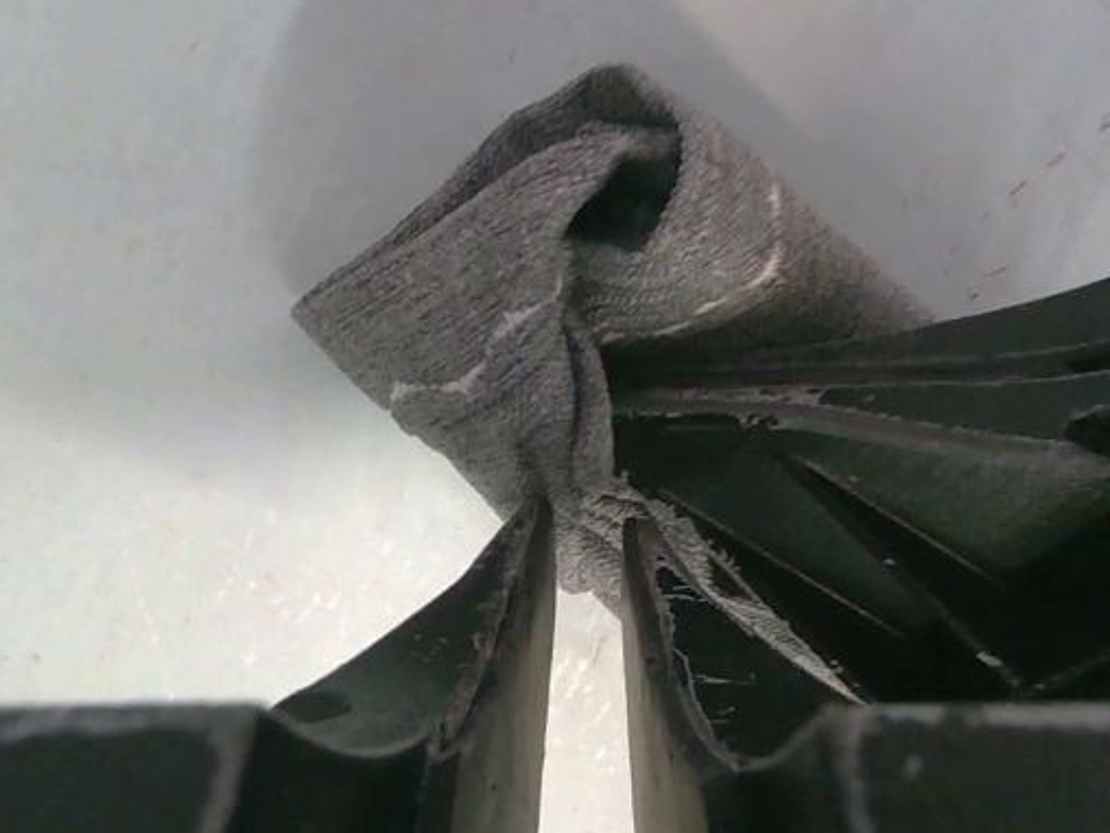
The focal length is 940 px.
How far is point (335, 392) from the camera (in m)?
0.157
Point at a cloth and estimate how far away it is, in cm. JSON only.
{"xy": [615, 230], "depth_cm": 12.9}
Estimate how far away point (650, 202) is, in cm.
12.9
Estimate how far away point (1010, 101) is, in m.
0.193
